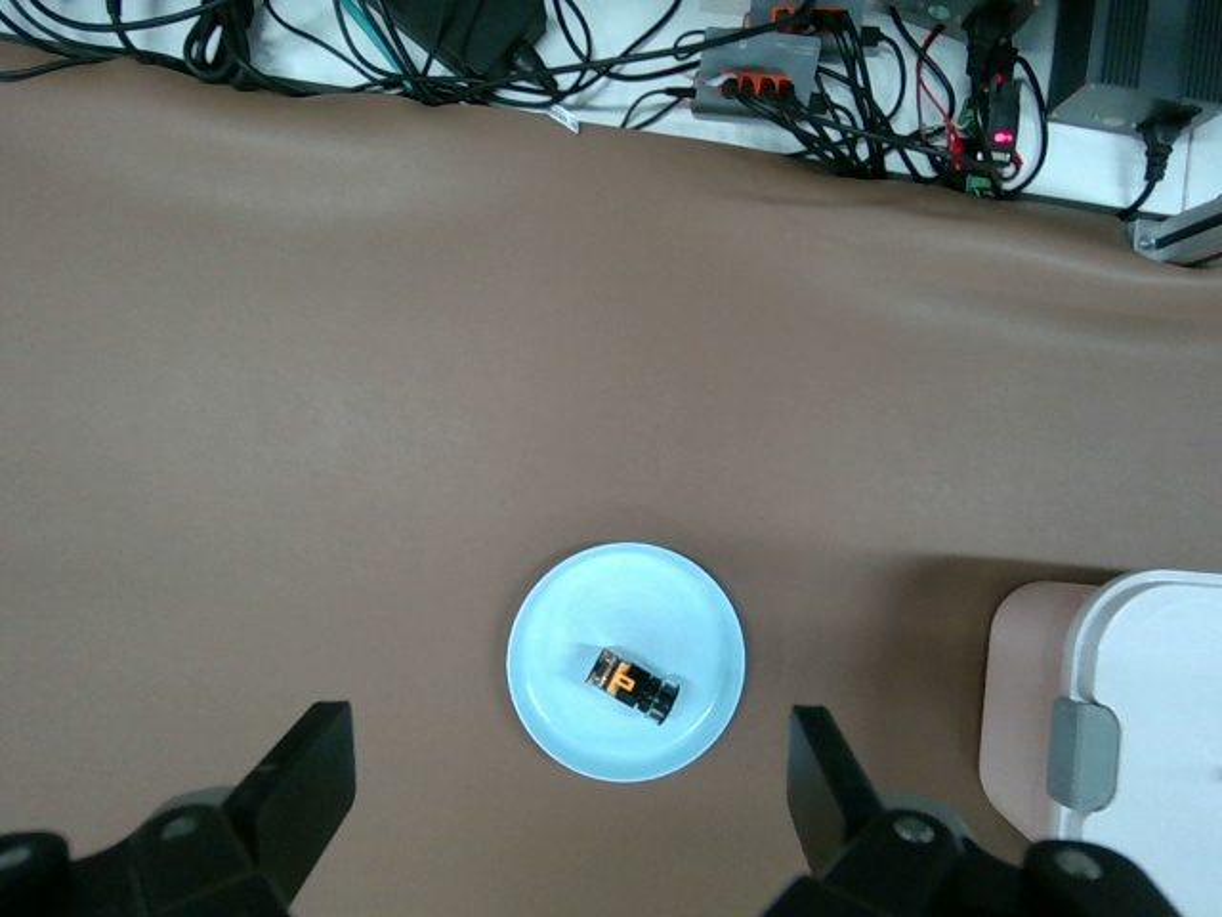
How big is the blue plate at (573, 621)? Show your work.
True span: about 18.6 cm
Edges: (626, 543), (626, 782)
Span in pixels = 782 - 543 = 239 px
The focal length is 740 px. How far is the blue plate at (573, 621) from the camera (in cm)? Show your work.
Depth = focal length * true span / span in pixels = 740 * 18.6 / 239 = 57.6 cm
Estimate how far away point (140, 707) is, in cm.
57.2
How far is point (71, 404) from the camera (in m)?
0.58
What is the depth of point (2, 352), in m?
0.57
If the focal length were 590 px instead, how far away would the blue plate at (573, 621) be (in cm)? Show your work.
Depth = focal length * true span / span in pixels = 590 * 18.6 / 239 = 45.9 cm
